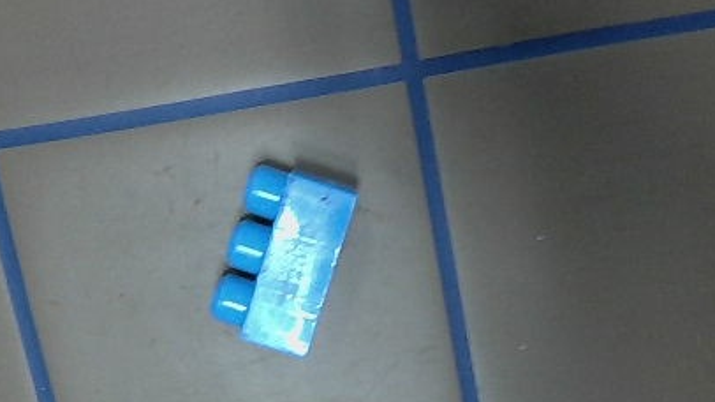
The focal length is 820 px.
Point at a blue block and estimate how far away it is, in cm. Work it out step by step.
Position in the image: (291, 251)
Edge pixels: (254, 343), (308, 175)
Apparent size = sqrt((308 - 254)**2 + (343 - 175)**2) = 176 px
Physical size ~ 9.3 cm
Depth = focal length * physical size / apparent size = 820 * 9.3 / 176 = 43.3 cm
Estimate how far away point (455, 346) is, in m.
0.469
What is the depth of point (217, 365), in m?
0.467
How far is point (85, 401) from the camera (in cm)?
46.8
